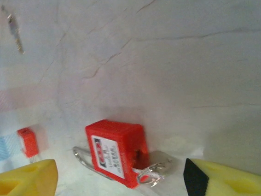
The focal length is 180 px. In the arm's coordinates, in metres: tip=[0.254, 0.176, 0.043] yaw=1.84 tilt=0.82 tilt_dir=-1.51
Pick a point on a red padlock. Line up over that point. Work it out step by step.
Red padlock: at (116, 152)
Where the gripper would land: (160, 143)
Gap right in the picture ≈ -0.021 m
Gap up in the picture ≈ -0.007 m
Picture right, in the arm's axes = (cos(yaw), sin(yaw)) = (cos(1.84), sin(1.84)) = (-0.266, 0.964)
Picture up, in the arm's axes = (-sin(yaw), cos(yaw)) = (-0.964, -0.266)
Move = gap right × picture right + gap up × picture up = -0.021 × (-0.266, 0.964) + (-0.007) × (-0.964, -0.266) = (0.012, -0.018) m
Goal = tip + move = (0.254, 0.176) + (0.012, -0.018) = (0.266, 0.158) m
Distance to move = √(0.012² + (-0.018)²) = 0.022 m
Already lined up (within 0.02 m)? 0.022 ≥ 0.02, so no
